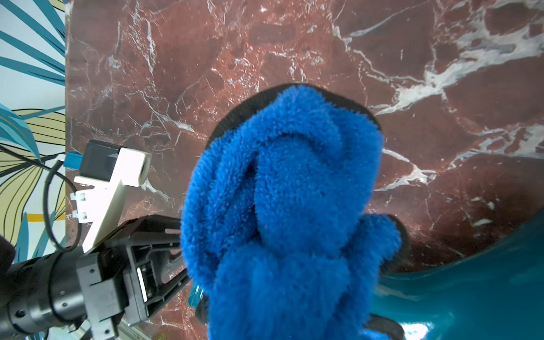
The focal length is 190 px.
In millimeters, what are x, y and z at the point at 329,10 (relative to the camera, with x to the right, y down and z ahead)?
(55, -142, 183)

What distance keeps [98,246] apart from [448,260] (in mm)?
295

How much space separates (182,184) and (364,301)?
0.845ft

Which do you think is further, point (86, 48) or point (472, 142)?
point (86, 48)

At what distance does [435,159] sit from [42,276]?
0.34 m

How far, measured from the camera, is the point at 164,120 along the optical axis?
10.57 inches

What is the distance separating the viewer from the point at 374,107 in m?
0.18

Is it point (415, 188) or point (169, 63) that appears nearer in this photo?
point (415, 188)

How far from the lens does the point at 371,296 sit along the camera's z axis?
64 millimetres

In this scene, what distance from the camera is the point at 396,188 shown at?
178 mm

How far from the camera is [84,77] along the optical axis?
324mm

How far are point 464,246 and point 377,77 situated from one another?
0.501ft

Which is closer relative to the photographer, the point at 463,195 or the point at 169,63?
the point at 463,195

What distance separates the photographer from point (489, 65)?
0.15 m

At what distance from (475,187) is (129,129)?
41.9 cm

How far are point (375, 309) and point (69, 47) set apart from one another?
1.783 ft

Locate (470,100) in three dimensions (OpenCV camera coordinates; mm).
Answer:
(157, -51, 155)

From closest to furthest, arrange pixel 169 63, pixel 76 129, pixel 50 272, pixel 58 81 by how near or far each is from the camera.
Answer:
pixel 50 272 → pixel 169 63 → pixel 76 129 → pixel 58 81

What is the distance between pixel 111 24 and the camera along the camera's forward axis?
28.8cm

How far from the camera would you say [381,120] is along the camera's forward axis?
0.580 ft

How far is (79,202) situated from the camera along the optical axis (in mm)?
162

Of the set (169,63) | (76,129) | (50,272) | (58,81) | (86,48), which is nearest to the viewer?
(50,272)

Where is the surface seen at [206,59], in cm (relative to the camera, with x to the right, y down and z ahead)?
(-8.2, -12.8, 23.5)
